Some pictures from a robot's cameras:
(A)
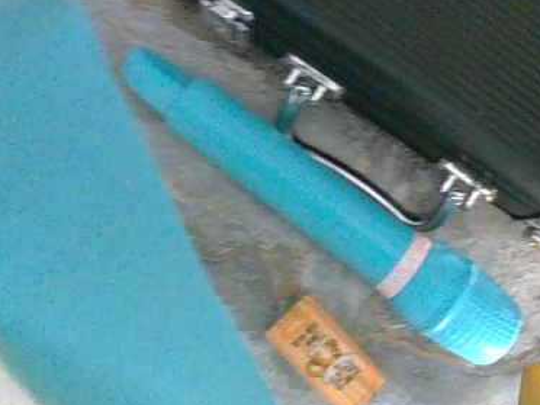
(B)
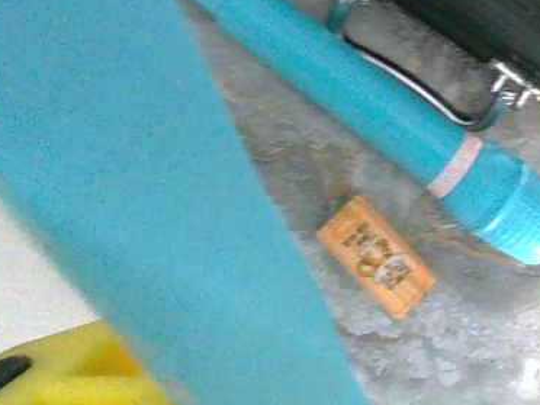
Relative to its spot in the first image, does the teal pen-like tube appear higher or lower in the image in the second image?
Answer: Higher
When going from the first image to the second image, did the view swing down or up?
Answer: Down
